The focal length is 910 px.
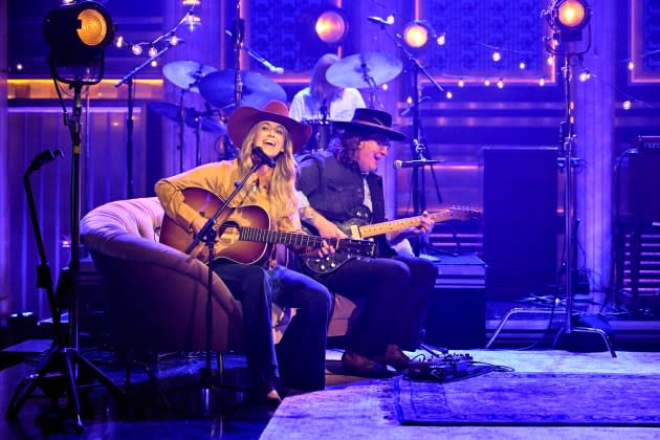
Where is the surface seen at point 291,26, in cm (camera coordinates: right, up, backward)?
(-37, 189, -892)

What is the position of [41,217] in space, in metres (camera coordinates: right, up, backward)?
(-2.90, 0.03, -9.15)

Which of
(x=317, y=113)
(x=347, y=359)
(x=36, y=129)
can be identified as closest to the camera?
(x=347, y=359)

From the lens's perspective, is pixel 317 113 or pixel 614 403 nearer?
pixel 614 403

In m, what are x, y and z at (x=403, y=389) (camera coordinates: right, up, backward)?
(0.41, -0.94, -5.04)

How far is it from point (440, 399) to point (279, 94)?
11.4 feet

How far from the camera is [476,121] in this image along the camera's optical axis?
8.88m

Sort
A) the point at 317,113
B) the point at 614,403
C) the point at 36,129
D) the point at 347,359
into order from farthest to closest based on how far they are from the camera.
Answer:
1. the point at 36,129
2. the point at 317,113
3. the point at 347,359
4. the point at 614,403

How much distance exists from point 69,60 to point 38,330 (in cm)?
282

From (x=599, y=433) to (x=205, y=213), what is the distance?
7.60ft

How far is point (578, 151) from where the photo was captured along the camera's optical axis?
28.8ft

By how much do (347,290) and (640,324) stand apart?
2.43 m

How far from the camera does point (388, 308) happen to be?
544 cm

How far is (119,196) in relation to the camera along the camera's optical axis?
9.08 metres

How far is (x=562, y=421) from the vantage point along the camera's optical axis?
424 centimetres

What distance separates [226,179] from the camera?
512 centimetres

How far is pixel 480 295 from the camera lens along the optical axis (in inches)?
250

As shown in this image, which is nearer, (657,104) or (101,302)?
(101,302)

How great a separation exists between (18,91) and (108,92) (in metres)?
0.92

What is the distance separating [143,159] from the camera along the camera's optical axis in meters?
8.91

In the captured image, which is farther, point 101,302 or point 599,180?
point 599,180

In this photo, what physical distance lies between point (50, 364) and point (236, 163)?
4.95ft

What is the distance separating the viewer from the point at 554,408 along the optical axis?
4.53m
